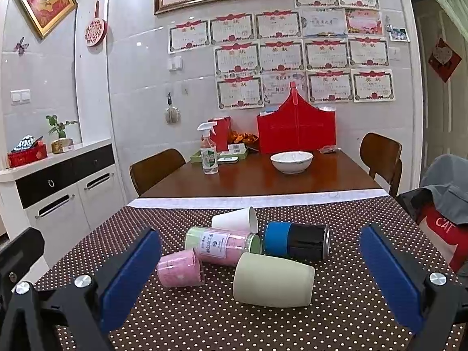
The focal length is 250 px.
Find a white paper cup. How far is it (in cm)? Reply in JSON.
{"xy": [264, 281], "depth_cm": 30.7}
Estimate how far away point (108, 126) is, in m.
1.58
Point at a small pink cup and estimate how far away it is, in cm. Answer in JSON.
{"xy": [177, 270], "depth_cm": 35.4}
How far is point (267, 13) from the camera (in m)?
1.34
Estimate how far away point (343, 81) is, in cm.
139.3
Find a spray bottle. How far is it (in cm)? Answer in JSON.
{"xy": [209, 148], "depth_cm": 103.6}
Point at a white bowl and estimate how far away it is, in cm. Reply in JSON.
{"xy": [291, 162], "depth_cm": 92.0}
